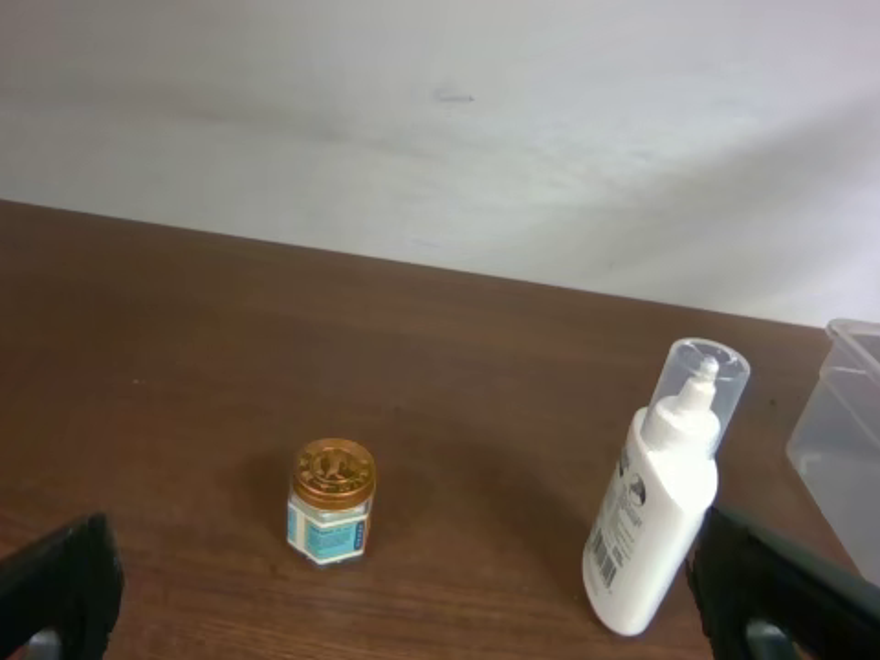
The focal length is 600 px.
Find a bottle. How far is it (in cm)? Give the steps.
Pixel: (660, 494)
Edges: (616, 469), (710, 504)
Size in the image = √((710 − 616)² + (504 − 469)²) = 100 px
True size ≈ 4.0 cm
Distance from the camera = focal length × true size / size in the image = 600 × 4.0 / 100 = 24.0 cm
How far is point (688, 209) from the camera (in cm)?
58.1
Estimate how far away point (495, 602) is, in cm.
28.7
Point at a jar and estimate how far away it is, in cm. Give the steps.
Pixel: (334, 475)
Edges: (322, 564), (339, 438)
Size in the image = √((339 − 322)² + (564 − 438)²) = 127 px
True size ≈ 6.0 cm
Distance from the camera = focal length × true size / size in the image = 600 × 6.0 / 127 = 28.3 cm
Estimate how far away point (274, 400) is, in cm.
40.5
